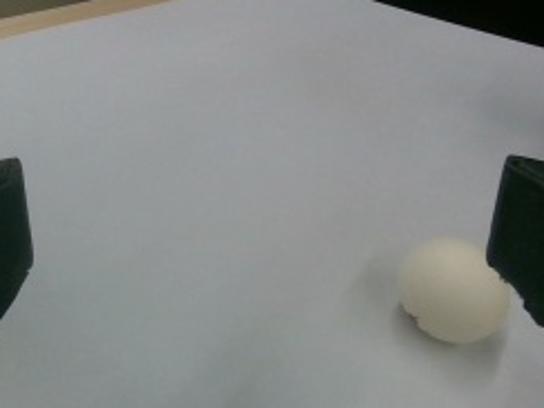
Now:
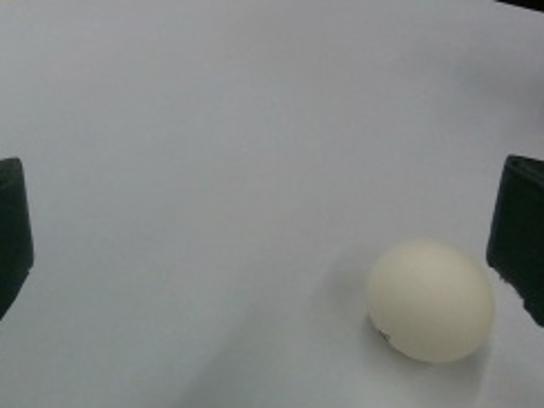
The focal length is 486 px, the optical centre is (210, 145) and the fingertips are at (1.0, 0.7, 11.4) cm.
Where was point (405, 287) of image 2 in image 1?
[432, 275]
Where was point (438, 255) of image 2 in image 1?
[461, 251]
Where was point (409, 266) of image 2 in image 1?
[436, 259]
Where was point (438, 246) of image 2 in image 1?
[461, 244]
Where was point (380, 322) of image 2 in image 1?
[410, 307]
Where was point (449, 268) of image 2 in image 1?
[470, 261]
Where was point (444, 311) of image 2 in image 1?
[467, 294]
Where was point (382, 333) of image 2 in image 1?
[412, 316]
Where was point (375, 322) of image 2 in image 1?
[406, 307]
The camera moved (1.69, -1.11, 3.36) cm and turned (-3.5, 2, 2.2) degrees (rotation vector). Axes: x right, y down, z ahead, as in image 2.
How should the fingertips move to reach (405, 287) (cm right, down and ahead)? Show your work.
Match in image 1: (432, 275)
Lens distortion: small
Corrected for the turn = (432, 275) rotated by (3.5, -2, -2.2) degrees = (413, 234)
Disparity in y = 234 − 287 = -53 px
Pixels from centre = 234 − 145 = 89 px
Depth = (focal length × move down − pixels from centre × move ahead) / disparity = (486 × (-1.11) − 89 × 3.36) / (-53) = (-539.46 − 299.04) / (-53) = -838.5 / (-53) = 15.8 cm
Right of the camera = (x − centre x) × depth / focal length = (405 − 210) × 15.8 / 486 = 6.3 cm
Down from the camera = (y − centre y) × depth / focal length = (287 − 145) × 15.8 / 486 = 4.6 cm
Offset = (right, down, depth) − fingertips = (6.3, 4.6, 15.8) − (1.0, 0.7, 11.4) = (5.3, 3.9, 4.4) cm
Is that point where the fingertips would close? no
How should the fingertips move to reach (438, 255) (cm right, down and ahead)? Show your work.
Match in image 1: (461, 251)
Lens distortion: small
Corrected for the turn = (461, 251) rotated by (3.5, -2, -2.2) degrees = (441, 210)
Disparity in y = 210 − 255 = -45 px
Pixels from centre = 210 − 145 = 65 px
Depth = (focal length × move down − pixels from centre × move ahead) / disparity = (486 × (-1.11) − 65 × 3.36) / (-45) = (-539.46 − 218.4) / (-45) = -757.86 / (-45) = 16.8 cm
Right of the camera = (x − centre x) × depth / focal length = (438 − 210) × 16.8 / 486 = 7.9 cm
Down from the camera = (y − centre y) × depth / focal length = (255 − 145) × 16.8 / 486 = 3.8 cm
Offset = (right, down, depth) − fingertips = (7.9, 3.8, 16.8) − (1.0, 0.7, 11.4) = (6.9, 3.1, 5.4) cm
Is that point where the fingertips would close? no
